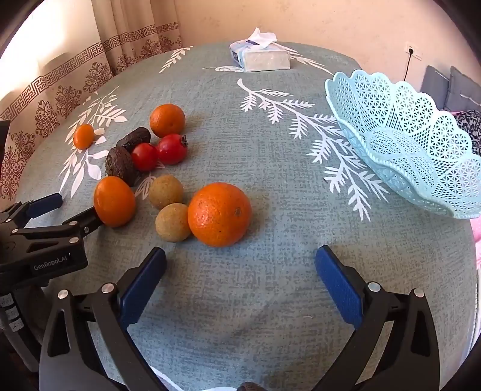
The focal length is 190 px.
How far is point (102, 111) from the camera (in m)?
0.277
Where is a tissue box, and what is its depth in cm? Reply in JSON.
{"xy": [252, 57], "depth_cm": 26.0}
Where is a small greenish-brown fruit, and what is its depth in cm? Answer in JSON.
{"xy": [171, 220], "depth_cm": 11.0}
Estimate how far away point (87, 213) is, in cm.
11.7
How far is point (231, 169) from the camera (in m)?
0.154
